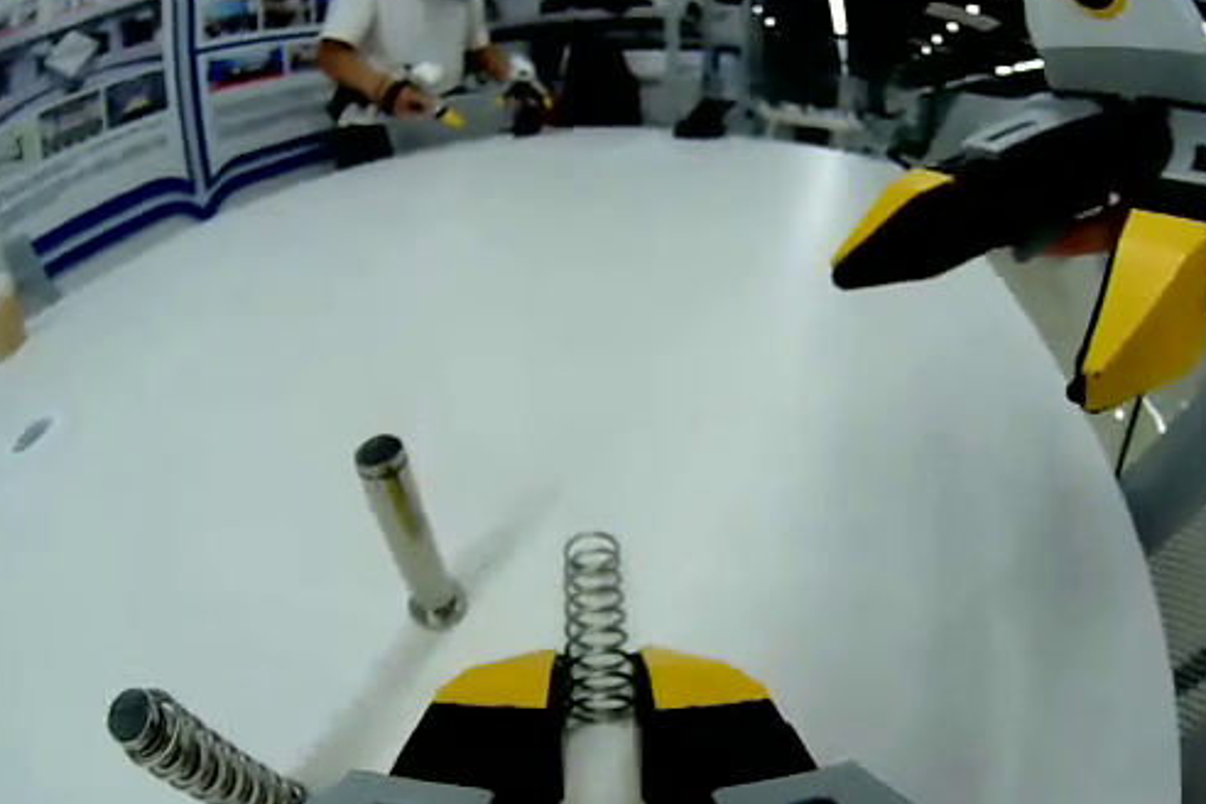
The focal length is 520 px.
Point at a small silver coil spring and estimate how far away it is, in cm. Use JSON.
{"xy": [591, 555], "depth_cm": 15.1}
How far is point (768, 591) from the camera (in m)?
0.136
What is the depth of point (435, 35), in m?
1.092
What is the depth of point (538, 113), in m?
1.289
